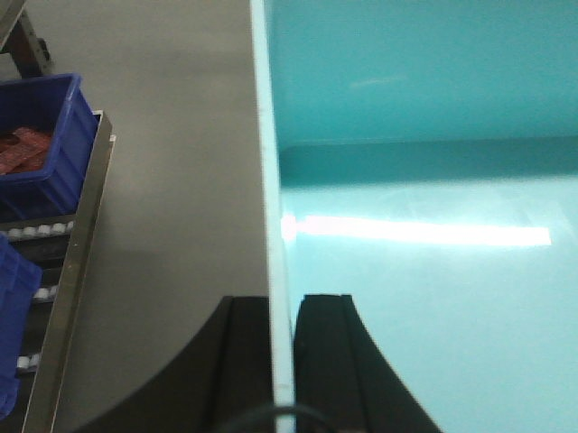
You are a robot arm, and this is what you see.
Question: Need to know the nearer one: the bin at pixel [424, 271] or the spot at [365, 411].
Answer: The spot at [365, 411]

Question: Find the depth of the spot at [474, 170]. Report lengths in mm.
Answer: 227mm

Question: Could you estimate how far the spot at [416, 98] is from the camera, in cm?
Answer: 24.1cm

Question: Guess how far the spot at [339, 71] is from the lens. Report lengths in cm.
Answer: 23.1cm

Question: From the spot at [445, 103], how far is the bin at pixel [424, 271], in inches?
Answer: 3.6in

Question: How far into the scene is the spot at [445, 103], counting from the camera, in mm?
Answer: 240mm

